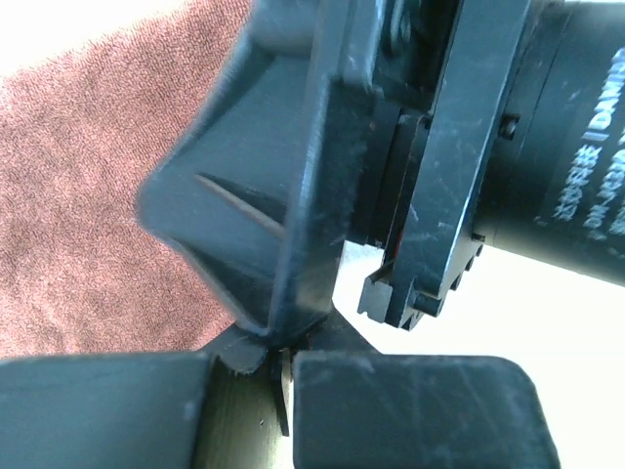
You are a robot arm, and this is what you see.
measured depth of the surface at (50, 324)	7 in
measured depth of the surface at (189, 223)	5 in
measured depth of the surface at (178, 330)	8 in
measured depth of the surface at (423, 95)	3 in
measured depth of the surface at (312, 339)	3 in
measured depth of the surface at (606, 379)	9 in
